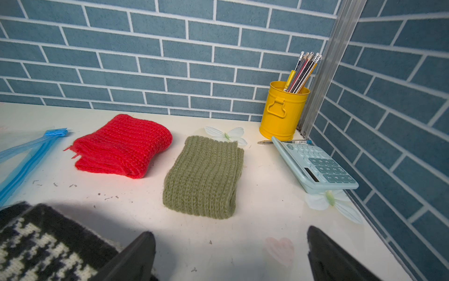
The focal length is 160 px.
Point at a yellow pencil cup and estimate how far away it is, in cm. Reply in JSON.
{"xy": [284, 105], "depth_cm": 35.9}
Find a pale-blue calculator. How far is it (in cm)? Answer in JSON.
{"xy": [320, 175], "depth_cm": 29.1}
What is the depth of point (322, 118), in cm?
45.5
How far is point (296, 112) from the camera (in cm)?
37.2
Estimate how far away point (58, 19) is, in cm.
35.7
